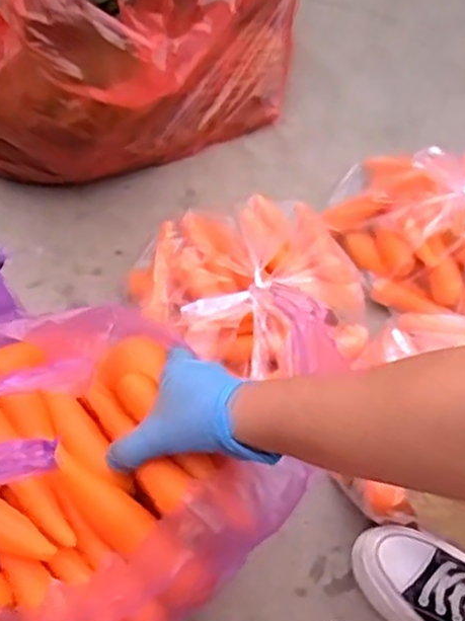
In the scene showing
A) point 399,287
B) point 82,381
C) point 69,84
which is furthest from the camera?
point 399,287

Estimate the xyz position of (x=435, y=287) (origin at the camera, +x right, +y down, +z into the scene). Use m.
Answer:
(0.230, -0.023, 0.857)

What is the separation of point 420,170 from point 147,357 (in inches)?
17.17

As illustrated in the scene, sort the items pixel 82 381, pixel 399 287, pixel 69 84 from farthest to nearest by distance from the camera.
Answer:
1. pixel 399 287
2. pixel 69 84
3. pixel 82 381

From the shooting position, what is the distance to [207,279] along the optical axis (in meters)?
0.85

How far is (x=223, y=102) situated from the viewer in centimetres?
100.3

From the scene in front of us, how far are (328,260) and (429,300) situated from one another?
13.0 cm

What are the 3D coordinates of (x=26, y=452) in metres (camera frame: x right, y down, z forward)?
(-0.121, 0.084, 0.427)

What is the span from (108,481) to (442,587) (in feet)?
1.20

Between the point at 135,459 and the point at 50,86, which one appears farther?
the point at 50,86

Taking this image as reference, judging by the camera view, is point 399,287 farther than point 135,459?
Yes

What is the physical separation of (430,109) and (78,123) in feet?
1.64

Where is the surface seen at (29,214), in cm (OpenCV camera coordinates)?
(-25.5, -11.6, 95.1)

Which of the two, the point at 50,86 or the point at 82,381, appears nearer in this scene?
the point at 82,381

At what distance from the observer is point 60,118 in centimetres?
80.2

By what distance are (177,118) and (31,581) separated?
0.63m

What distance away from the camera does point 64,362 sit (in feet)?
1.59

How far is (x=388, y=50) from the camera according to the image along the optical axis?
1098 millimetres

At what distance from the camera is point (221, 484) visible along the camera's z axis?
0.48 meters

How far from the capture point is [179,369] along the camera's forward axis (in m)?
0.53

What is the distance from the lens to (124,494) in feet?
1.65

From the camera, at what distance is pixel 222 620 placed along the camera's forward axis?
28.60 inches

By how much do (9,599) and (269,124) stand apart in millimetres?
725
